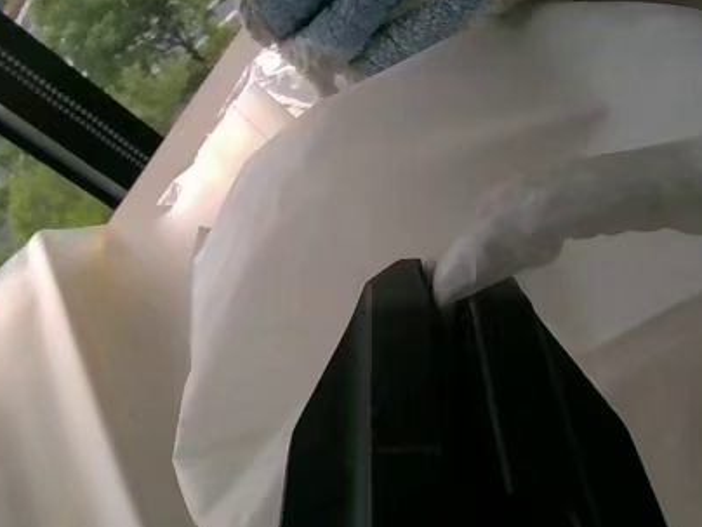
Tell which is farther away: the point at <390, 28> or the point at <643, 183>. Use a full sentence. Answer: Comparing how far the point at <390, 28> and the point at <643, 183> are from the camera, the farther is the point at <390, 28>.
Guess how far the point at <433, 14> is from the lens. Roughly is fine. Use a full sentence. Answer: From the viewpoint of this photo, the point at <433, 14> is 27 centimetres away.
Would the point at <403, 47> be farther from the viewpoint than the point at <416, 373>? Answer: Yes
